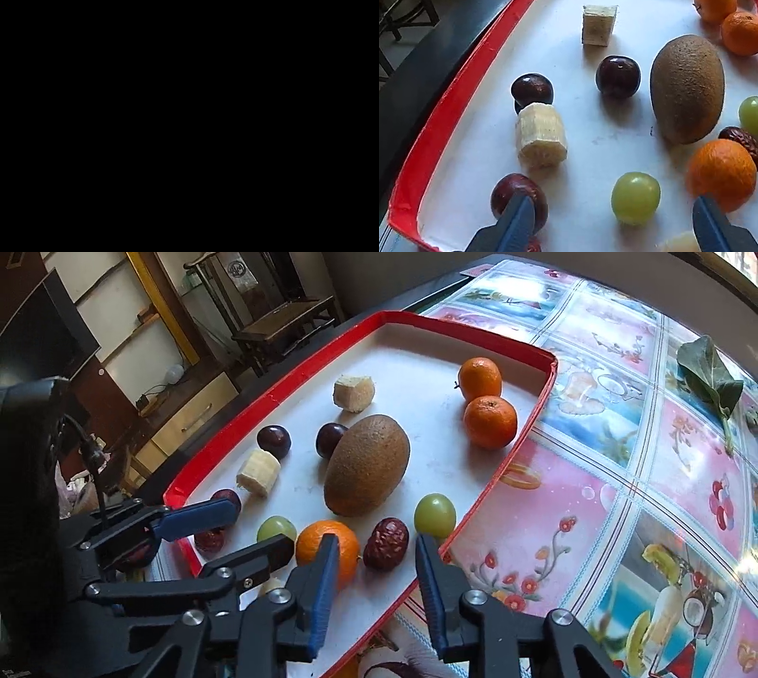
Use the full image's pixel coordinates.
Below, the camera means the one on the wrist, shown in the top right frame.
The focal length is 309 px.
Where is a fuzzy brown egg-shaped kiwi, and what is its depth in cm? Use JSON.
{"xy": [687, 89], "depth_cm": 14.9}
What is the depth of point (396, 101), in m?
0.19
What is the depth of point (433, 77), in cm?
20.2
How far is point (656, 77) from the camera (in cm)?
16.6
